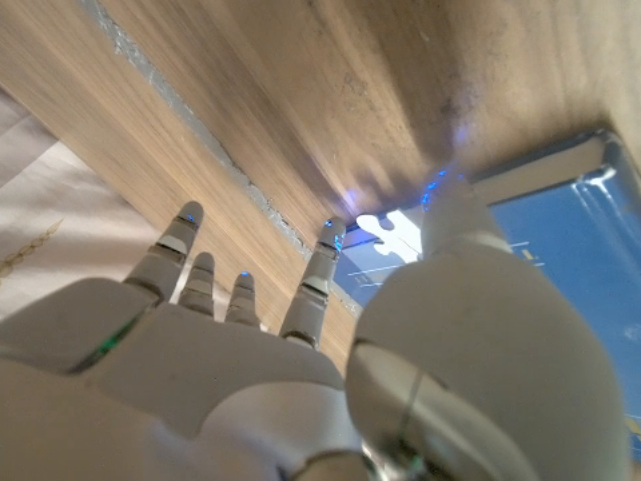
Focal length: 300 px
Comparing pixel (250, 177) with pixel (357, 38), the object at greater depth is pixel (250, 177).
As the crow flies, pixel (301, 71) to pixel (172, 181) is 19.7 cm.
Looking at pixel (314, 205) and pixel (172, 181), the camera sits closer to pixel (314, 205).
